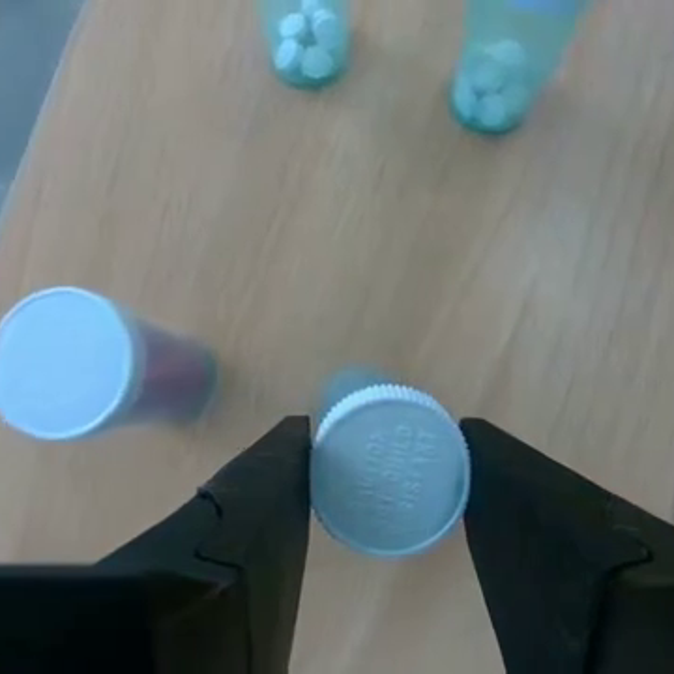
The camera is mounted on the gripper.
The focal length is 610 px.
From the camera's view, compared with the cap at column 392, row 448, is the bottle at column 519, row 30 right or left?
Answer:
right
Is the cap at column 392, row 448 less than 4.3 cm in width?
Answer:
yep
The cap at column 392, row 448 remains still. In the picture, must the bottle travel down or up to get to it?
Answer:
down
